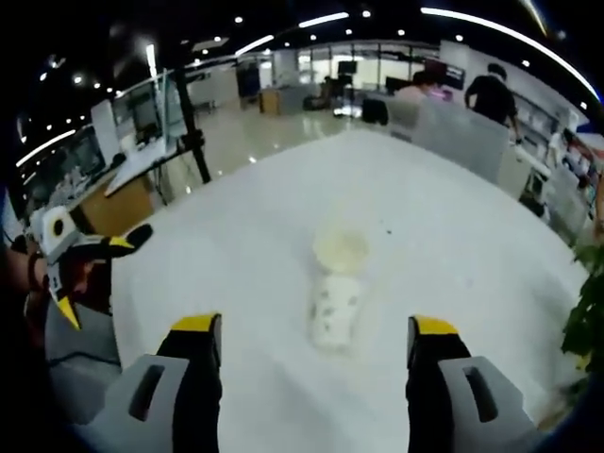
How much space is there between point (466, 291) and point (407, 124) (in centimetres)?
181.7

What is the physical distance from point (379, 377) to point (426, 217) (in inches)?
14.13

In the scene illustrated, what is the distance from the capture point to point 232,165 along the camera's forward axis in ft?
8.666

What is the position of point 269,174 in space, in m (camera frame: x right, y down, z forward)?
(-0.130, -0.168, 0.579)

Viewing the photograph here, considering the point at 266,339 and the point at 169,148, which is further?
the point at 169,148

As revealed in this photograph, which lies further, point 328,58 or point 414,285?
point 328,58

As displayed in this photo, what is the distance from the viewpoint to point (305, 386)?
19.3cm

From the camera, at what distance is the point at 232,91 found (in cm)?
427.5

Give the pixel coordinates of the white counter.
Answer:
[491,245]

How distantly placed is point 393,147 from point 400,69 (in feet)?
15.942

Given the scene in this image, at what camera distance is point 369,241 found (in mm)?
370

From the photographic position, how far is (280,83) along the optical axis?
13.691 feet

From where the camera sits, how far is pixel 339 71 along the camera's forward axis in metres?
3.437

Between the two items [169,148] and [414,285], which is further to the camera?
[169,148]

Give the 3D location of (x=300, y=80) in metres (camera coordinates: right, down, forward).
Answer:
(-0.311, -3.881, 4.148)

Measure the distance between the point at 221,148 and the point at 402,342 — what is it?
387.6 centimetres

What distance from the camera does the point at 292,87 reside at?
4.097m

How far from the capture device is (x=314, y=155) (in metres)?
0.669
